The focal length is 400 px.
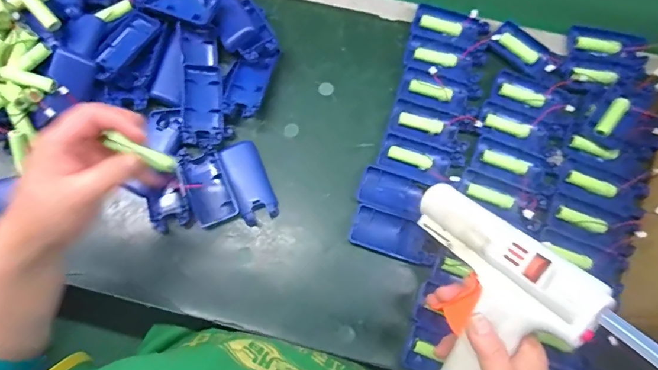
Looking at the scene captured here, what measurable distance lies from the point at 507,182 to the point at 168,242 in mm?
389

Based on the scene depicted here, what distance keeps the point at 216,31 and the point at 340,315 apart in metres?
0.357

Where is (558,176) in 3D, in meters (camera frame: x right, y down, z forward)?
(0.261, -0.009, 0.475)

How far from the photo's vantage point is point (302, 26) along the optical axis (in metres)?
0.520

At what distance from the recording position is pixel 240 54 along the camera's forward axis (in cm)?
47.0

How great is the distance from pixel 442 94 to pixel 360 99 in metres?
0.098

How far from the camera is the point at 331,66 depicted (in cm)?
50.7

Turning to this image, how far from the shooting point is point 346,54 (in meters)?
0.513

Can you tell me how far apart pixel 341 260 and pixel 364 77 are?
229 mm

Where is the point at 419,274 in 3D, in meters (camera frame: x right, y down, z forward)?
(0.102, 0.101, 0.457)

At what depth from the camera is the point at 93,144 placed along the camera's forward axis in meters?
0.306

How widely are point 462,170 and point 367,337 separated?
21.4 centimetres

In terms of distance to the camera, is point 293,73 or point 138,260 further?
point 293,73

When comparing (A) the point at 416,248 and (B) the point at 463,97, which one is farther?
(B) the point at 463,97

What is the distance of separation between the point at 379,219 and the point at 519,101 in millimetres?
226

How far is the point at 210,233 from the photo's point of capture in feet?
1.459

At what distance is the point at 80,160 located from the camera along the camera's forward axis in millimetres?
304

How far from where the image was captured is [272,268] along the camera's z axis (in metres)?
0.436

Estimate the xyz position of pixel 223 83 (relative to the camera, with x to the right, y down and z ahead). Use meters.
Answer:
(-0.124, -0.120, 0.470)

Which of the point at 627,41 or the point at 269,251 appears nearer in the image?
the point at 269,251

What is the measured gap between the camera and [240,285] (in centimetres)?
43.3
